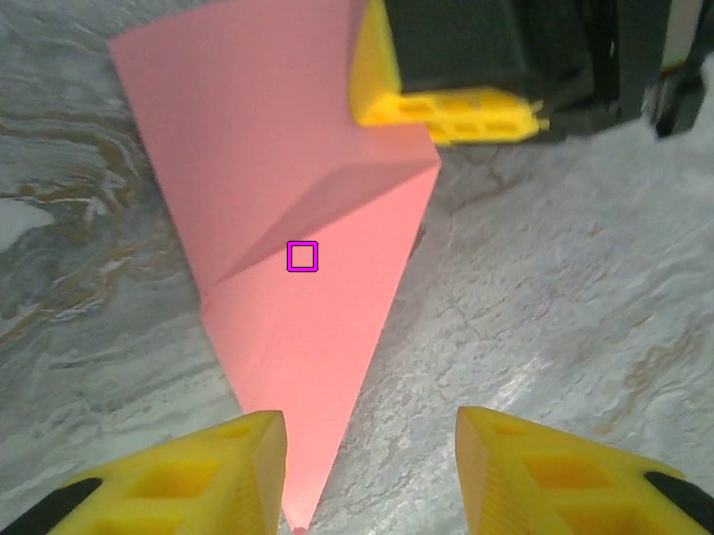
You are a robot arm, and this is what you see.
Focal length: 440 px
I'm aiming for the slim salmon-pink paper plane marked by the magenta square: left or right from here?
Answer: Left.
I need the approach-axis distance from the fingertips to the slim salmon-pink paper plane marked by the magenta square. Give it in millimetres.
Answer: 68 mm.
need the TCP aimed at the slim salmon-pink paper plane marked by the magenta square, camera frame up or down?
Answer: Up.
